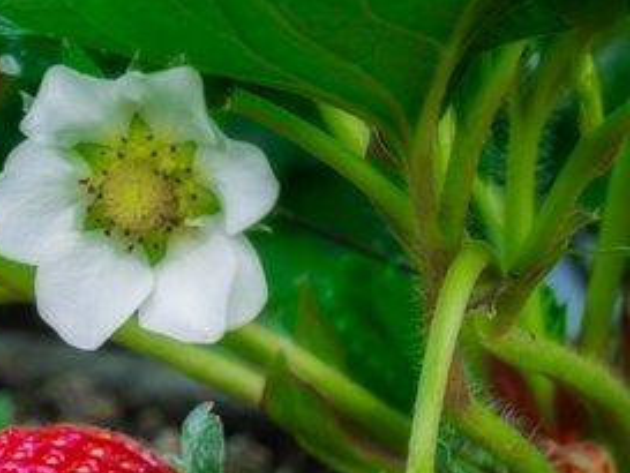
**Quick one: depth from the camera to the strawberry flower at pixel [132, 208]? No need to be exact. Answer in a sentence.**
The camera is separated from the strawberry flower at pixel [132, 208] by 33 cm.

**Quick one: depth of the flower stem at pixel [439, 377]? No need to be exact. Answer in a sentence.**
The camera is separated from the flower stem at pixel [439, 377] by 31 cm.

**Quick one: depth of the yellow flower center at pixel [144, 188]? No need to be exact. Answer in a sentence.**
The camera is separated from the yellow flower center at pixel [144, 188] by 33 cm.

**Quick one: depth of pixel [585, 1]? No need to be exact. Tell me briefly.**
The camera is separated from pixel [585, 1] by 31 cm.

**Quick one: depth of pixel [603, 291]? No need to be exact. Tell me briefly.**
The camera is separated from pixel [603, 291] by 37 cm.

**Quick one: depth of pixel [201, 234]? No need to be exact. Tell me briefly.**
The camera is separated from pixel [201, 234] by 33 cm.

